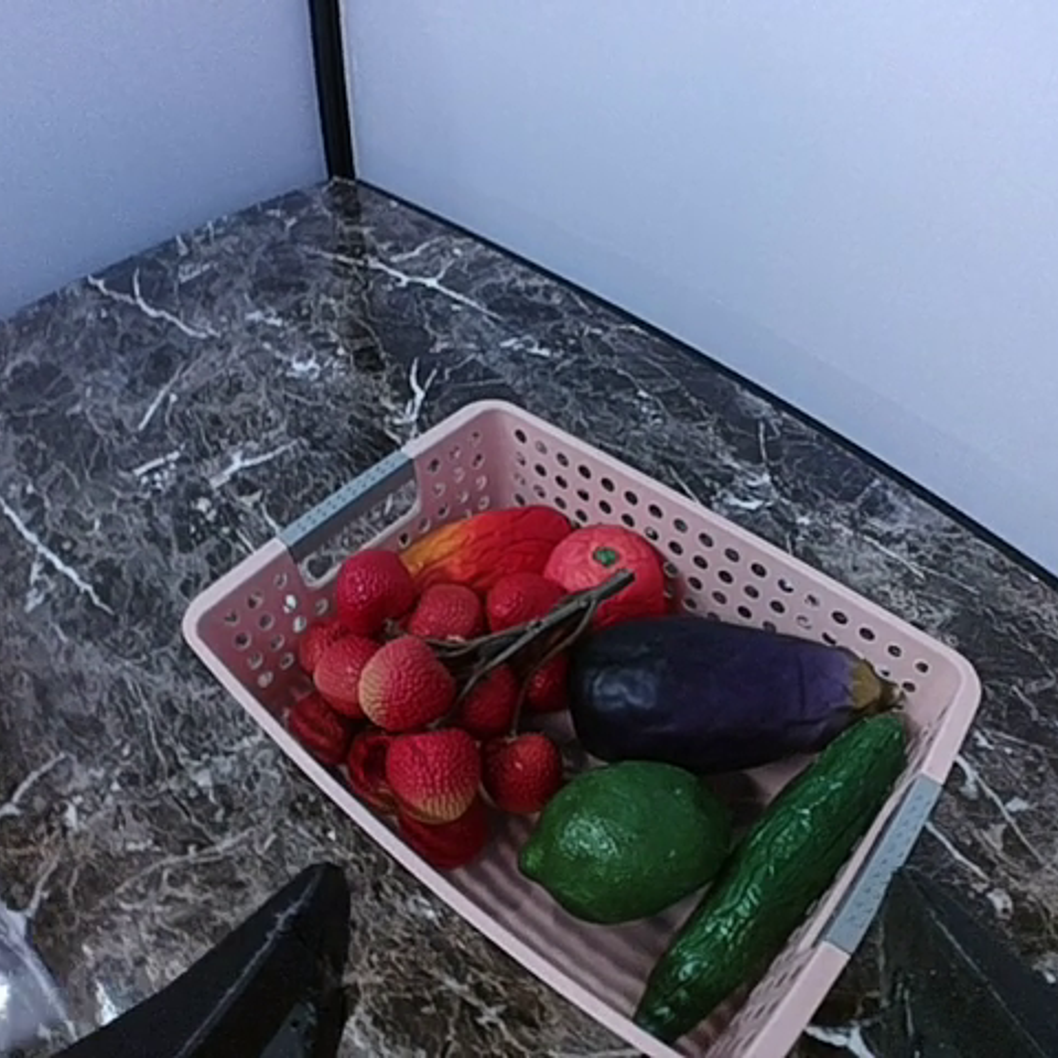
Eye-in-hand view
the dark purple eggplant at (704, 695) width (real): 6cm
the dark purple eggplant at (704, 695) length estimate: 12cm
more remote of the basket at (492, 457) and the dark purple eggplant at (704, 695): the basket
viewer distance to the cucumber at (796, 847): 27cm
